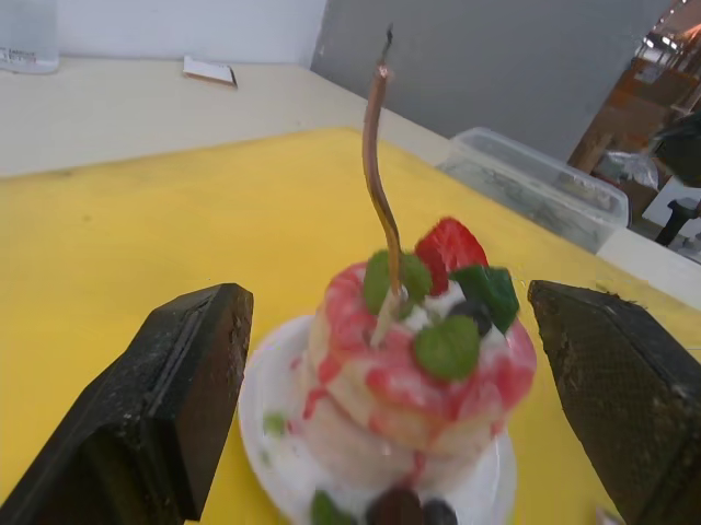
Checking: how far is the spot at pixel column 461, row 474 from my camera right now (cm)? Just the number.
14.7
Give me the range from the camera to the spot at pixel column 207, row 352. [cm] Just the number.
6.7
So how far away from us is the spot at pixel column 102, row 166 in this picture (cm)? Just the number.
29.5
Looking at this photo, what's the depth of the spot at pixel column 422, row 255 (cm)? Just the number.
14.8
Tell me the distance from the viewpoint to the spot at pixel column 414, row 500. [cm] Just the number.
14.3
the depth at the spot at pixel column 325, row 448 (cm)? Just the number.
14.8
